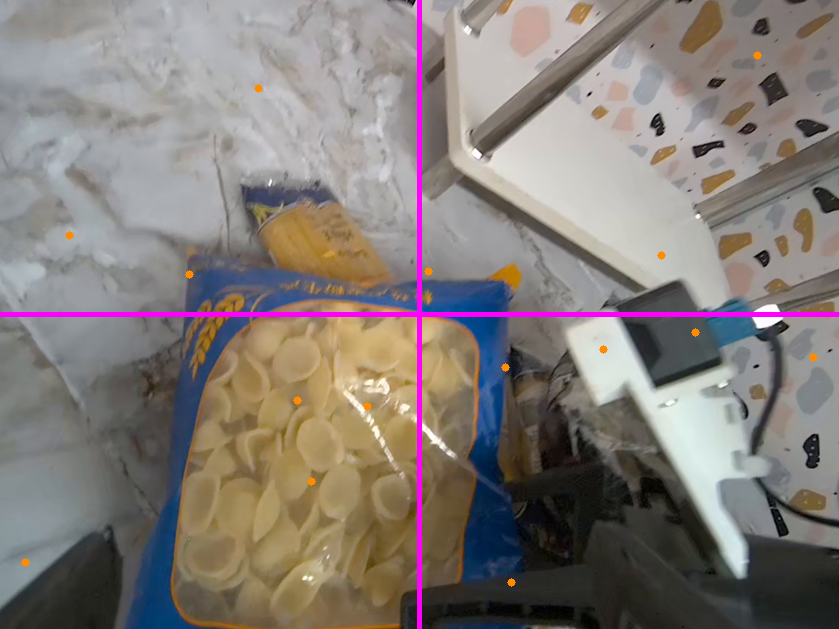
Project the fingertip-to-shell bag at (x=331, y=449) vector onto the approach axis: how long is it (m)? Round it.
around 0.09 meters
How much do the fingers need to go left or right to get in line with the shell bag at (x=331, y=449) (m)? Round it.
0.01 meters left
